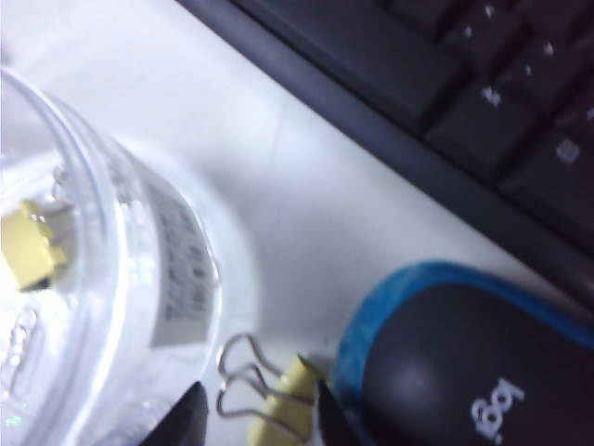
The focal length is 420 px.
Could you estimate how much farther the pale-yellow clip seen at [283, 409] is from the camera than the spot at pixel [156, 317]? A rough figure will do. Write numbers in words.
thirty-eight millimetres
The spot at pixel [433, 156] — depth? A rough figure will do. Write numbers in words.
one hundred nineteen millimetres
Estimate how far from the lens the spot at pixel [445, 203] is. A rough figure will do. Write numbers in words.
one hundred twenty-four millimetres
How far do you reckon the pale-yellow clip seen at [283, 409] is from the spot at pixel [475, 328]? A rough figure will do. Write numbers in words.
sixty-three millimetres
